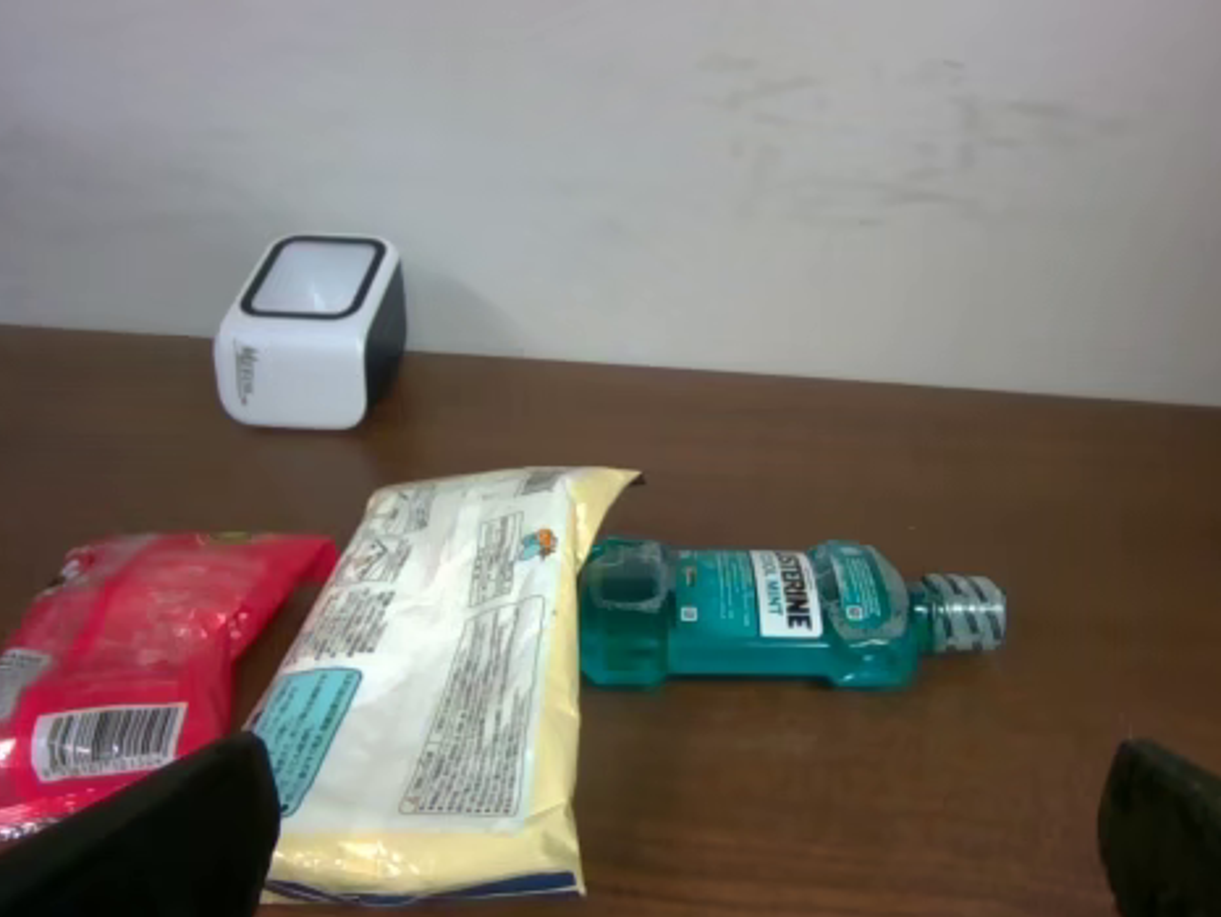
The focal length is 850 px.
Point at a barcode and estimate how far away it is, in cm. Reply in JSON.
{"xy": [106, 742], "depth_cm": 26.4}
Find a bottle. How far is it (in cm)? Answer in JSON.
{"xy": [776, 614], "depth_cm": 33.4}
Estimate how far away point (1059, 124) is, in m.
0.534
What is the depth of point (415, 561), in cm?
35.0
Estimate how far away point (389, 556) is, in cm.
35.6
